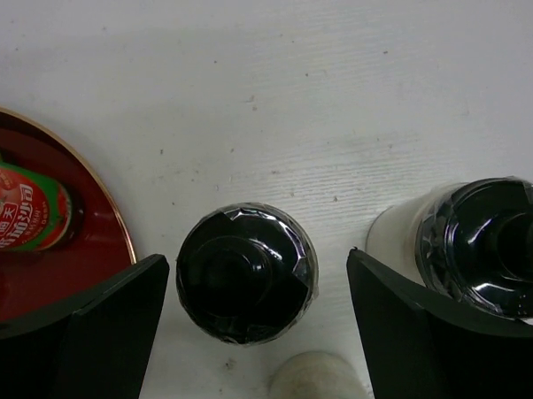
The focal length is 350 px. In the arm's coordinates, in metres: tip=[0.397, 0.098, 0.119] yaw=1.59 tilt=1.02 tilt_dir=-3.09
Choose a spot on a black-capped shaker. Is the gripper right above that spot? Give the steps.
Black-capped shaker: pixel (246, 272)
Where the gripper would land: (256, 260)
Gap right in the picture ≈ 0.002 m
Gap up in the picture ≈ -0.005 m
Picture right, in the arm's axes = (cos(yaw), sin(yaw)) = (cos(1.59), sin(1.59)) = (-0.019, 1.000)
Picture up, in the arm's axes = (-sin(yaw), cos(yaw)) = (-1.000, -0.019)
Move = gap right * picture right + gap up * picture up = 0.002 * (-0.019, 1.000) + (-0.005) * (-1.000, -0.019) = (0.005, 0.002) m
New position = tip + move = (0.397, 0.098) + (0.005, 0.002) = (0.402, 0.100) m
Length of the move = sqrt(0.005^2 + 0.002^2) = 0.005 m
Lined up (within 0.02 m)? 0.005 < 0.02, so yes
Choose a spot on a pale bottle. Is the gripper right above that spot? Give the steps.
Pale bottle: pixel (324, 389)
Where the gripper would land: (256, 260)
Gap right in the picture ≈ 0.031 m
Gap up in the picture ≈ -0.066 m
Picture right, in the arm's axes = (cos(yaw), sin(yaw)) = (cos(1.59), sin(1.59)) = (-0.019, 1.000)
Picture up, in the arm's axes = (-sin(yaw), cos(yaw)) = (-1.000, -0.019)
Move = gap right * picture right + gap up * picture up = 0.031 * (-0.019, 1.000) + (-0.066) * (-1.000, -0.019) = (0.065, 0.032) m
New position = tip + move = (0.397, 0.098) + (0.065, 0.032) = (0.462, 0.130) m
Length of the move = sqrt(0.065^2 + 0.032^2) = 0.072 m
Lined up (within 0.02 m)? 0.072 >= 0.02, so no
